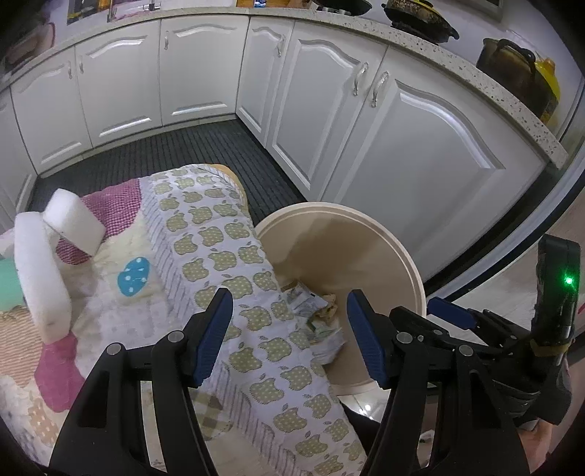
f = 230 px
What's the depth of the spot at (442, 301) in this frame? Looking through the camera, the spot at (442, 301) is about 18.4 cm away.
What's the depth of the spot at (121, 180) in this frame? Looking through the camera, the spot at (121, 180) is about 82.6 cm away.
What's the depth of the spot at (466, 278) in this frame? Looking through the camera, the spot at (466, 278) is about 33.1 cm away.
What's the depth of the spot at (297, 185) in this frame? Looking through the camera, the spot at (297, 185) is about 92.2 cm away.
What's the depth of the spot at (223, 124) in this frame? Looking through the camera, the spot at (223, 124) is about 122.4 cm away.
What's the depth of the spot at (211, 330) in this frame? Looking through the camera, the spot at (211, 330) is about 8.4 cm away.
